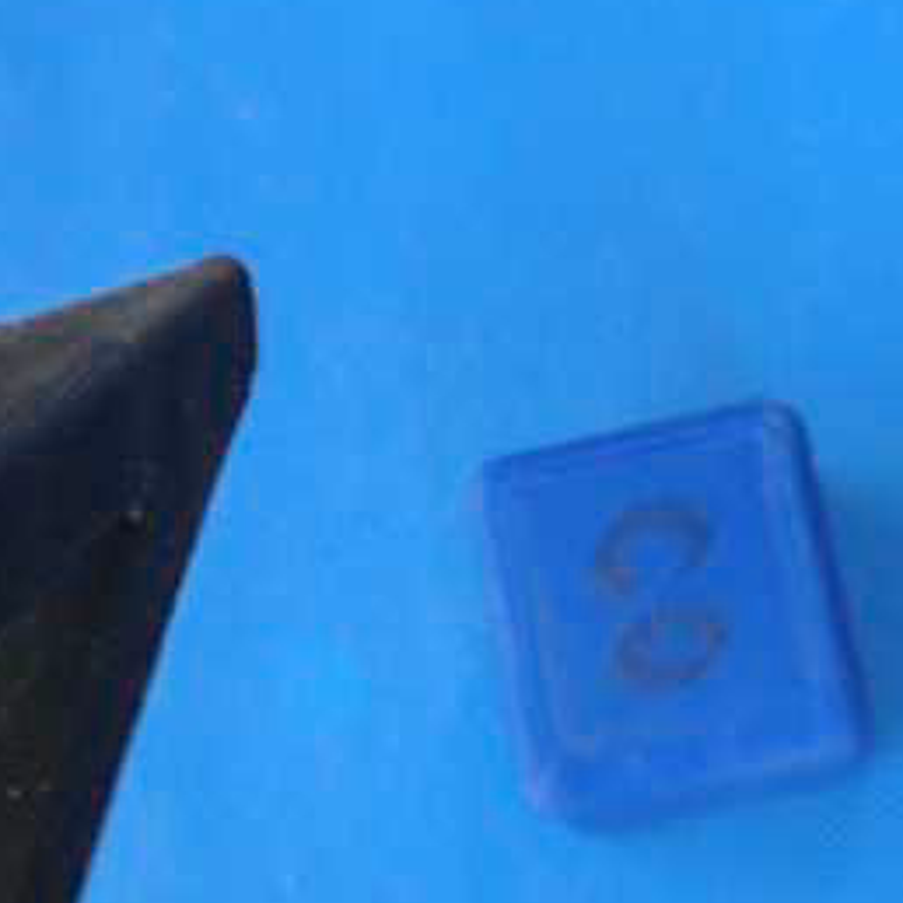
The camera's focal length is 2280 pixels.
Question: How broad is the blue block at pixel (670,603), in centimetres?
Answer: Around 3.8 centimetres

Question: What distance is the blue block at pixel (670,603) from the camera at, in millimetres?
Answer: Around 256 millimetres

